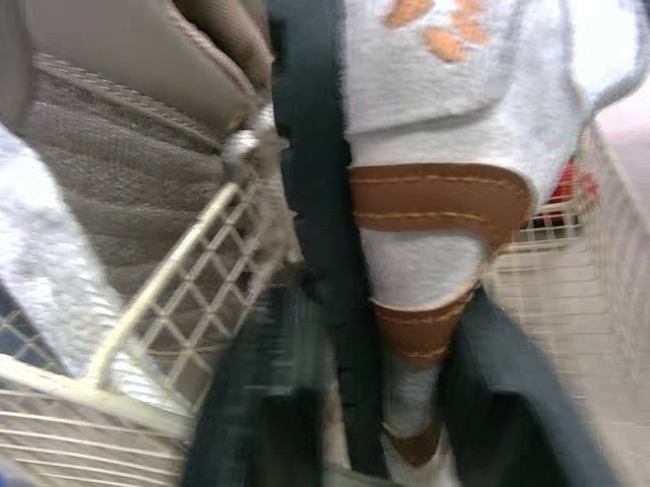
Where along the depth axis is the spot at pixel x=432, y=64, counting from the camera?
roughly 5.2cm
Check if the spot at pixel x=621, y=46 is closer to camera than the spot at pixel x=38, y=58. Write 1 for yes and 0 for no.
1
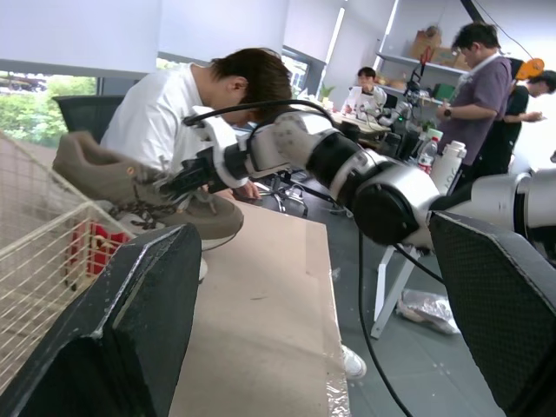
Where along the depth axis is the spot at pixel x=425, y=193, counting from the camera?
roughly 30.9cm
Check if the spot at pixel x=236, y=291 is closer to camera than the spot at pixel x=506, y=251. Write 1 for yes and 0 for no.
0
